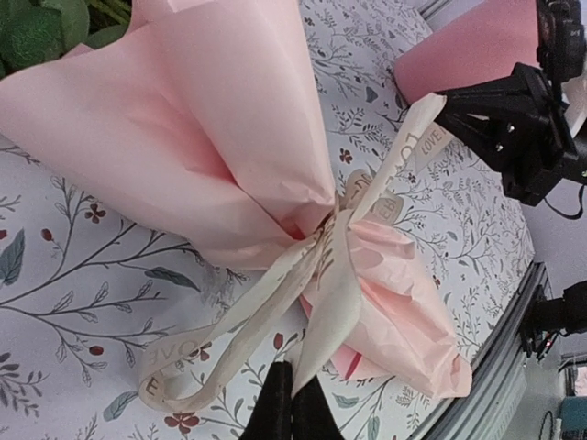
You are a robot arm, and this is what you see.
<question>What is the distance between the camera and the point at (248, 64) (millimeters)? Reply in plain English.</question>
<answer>The distance from the camera to the point at (248, 64) is 103 mm.</answer>
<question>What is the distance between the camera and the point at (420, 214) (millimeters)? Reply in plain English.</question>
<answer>The distance from the camera to the point at (420, 214) is 332 mm.</answer>
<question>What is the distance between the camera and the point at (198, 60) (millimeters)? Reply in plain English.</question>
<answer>The distance from the camera to the point at (198, 60) is 101 mm.</answer>
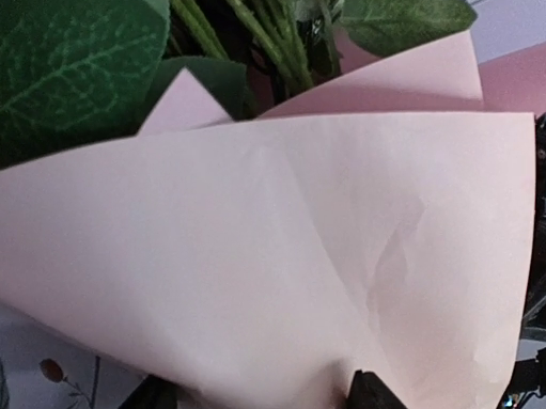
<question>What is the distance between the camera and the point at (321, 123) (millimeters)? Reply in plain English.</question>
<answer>The distance from the camera to the point at (321, 123) is 82 mm.</answer>
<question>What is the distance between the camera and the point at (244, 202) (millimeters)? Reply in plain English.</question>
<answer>The distance from the camera to the point at (244, 202) is 76 mm.</answer>
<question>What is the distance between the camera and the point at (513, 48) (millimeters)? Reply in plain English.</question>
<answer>The distance from the camera to the point at (513, 48) is 654 mm.</answer>
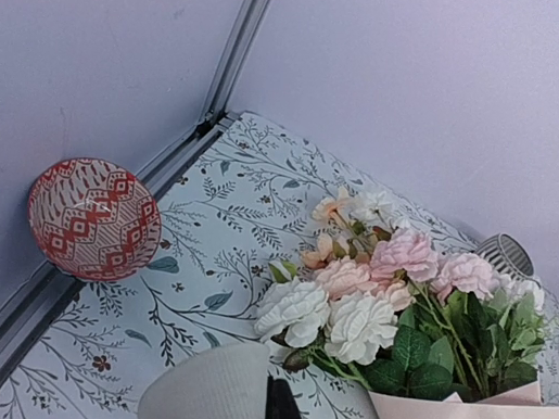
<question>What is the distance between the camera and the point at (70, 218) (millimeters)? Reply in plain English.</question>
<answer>The distance from the camera to the point at (70, 218) is 302 mm.</answer>
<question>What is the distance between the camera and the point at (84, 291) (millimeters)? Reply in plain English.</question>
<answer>The distance from the camera to the point at (84, 291) is 278 mm.</answer>
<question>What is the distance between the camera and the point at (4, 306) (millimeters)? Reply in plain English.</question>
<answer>The distance from the camera to the point at (4, 306) is 272 mm.</answer>
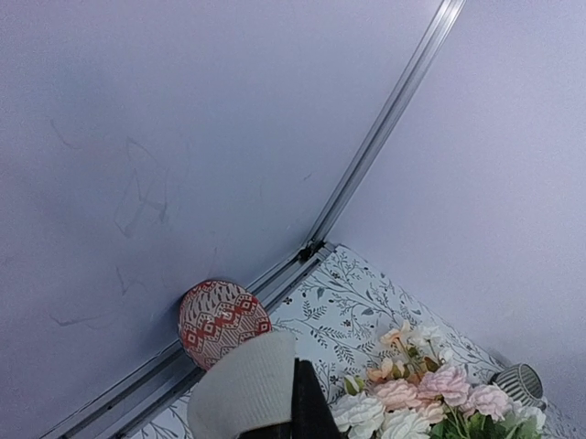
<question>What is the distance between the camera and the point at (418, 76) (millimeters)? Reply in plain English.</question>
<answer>The distance from the camera to the point at (418, 76) is 475 mm.</answer>
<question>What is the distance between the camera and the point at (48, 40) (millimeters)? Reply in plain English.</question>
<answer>The distance from the camera to the point at (48, 40) is 79 mm.</answer>
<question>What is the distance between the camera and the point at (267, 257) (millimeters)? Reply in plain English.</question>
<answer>The distance from the camera to the point at (267, 257) is 506 mm.</answer>
